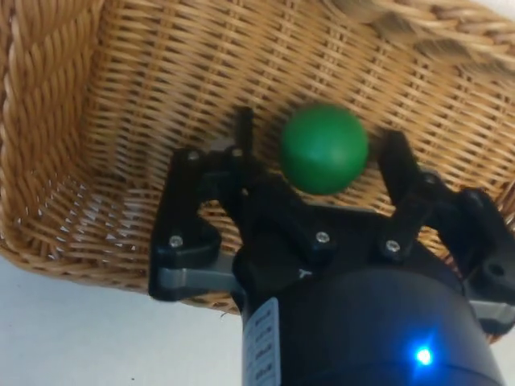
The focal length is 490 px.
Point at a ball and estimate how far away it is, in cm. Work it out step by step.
Pixel: (325, 149)
Endpoints: (320, 194), (327, 104)
Size in the image = sqrt((327 - 320)^2 + (194 - 104)^2) = 90 px
Physical size ≈ 4.3 cm
Distance = focal length * physical size / size in the image = 490 * 4.3 / 90 = 23.4 cm
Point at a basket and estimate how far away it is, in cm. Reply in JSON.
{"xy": [161, 72], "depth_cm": 23.3}
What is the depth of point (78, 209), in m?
0.256
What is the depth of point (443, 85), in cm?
24.6
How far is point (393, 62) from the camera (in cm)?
23.7
